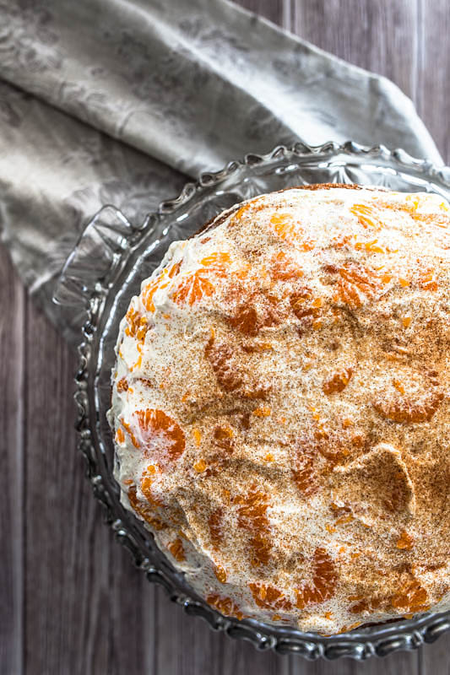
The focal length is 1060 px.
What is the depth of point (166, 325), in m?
0.547
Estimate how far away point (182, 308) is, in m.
0.541
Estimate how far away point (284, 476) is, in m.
0.532
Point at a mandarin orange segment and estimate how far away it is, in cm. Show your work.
Location: (255, 524)
Opposite edges: (252, 486), (262, 564)
Size in the image = sqrt((262 - 252)^2 + (564 - 486)^2) = 79 px
Actual size: about 4.0 cm
Depth = focal length * actual size / size in the image = 1060 * 4.0 / 79 = 53.7 cm
